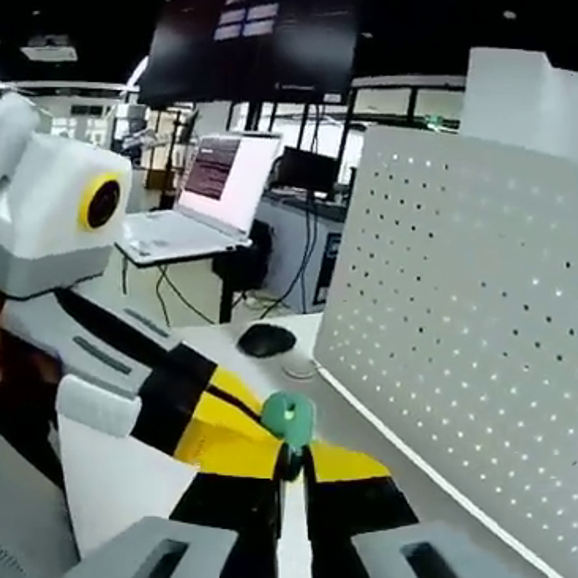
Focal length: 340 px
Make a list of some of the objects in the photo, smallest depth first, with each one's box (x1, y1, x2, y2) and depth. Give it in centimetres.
black computer mouse: [237, 324, 297, 358], 53.6 cm
silver laptop: [118, 133, 281, 265], 75.4 cm
black computer monitor: [272, 147, 338, 193], 279.8 cm

